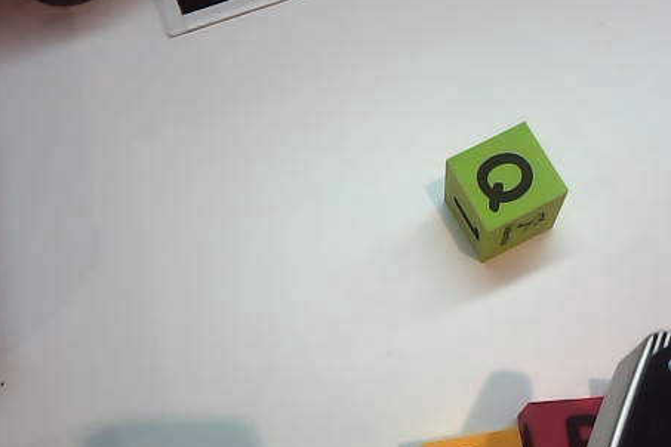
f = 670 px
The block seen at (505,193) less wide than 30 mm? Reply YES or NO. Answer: NO
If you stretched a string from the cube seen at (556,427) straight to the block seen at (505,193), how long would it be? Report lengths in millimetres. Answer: 131 mm
